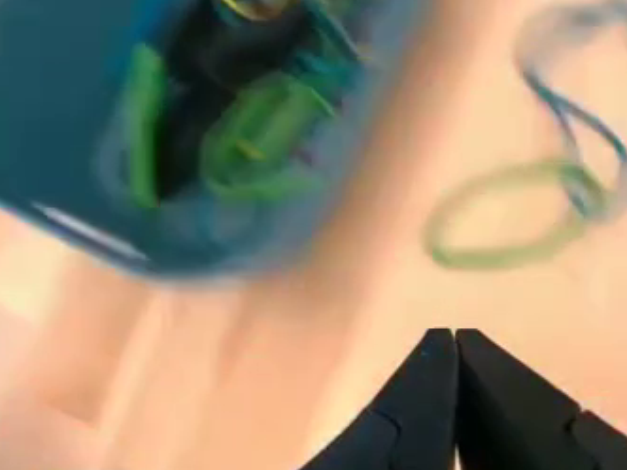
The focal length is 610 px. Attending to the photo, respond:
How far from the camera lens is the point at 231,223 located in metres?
0.274

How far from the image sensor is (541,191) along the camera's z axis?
0.812ft

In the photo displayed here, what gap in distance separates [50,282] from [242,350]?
10.3cm

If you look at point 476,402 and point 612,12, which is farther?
point 612,12

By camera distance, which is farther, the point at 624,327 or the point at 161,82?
the point at 161,82

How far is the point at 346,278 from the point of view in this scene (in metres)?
0.263

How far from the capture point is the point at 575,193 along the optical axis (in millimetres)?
243

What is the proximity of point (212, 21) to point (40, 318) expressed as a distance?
6.27 inches

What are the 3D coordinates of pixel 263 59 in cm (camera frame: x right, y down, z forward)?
(-2.1, -7.6, 27.2)

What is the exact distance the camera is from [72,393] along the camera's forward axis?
0.288m

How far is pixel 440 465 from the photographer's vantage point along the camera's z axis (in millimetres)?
59

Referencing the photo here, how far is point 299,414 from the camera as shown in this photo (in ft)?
0.842

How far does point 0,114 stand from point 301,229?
0.413 ft

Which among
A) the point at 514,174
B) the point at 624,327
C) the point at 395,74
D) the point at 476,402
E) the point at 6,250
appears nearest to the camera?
the point at 476,402

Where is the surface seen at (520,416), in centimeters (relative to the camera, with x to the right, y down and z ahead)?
(2.4, 2.1, 6.9)

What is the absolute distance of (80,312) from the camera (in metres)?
0.295

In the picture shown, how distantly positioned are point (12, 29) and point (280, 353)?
167 mm

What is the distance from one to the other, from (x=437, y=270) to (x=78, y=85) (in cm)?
17.9

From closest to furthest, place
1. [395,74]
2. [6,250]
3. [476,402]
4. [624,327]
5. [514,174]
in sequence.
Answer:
[476,402] < [624,327] < [514,174] < [395,74] < [6,250]

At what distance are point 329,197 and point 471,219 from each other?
6.2cm

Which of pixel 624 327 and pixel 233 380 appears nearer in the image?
pixel 624 327

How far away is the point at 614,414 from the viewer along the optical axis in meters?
0.222

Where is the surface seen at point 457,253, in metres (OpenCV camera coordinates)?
(0.061, 0.008, 0.252)
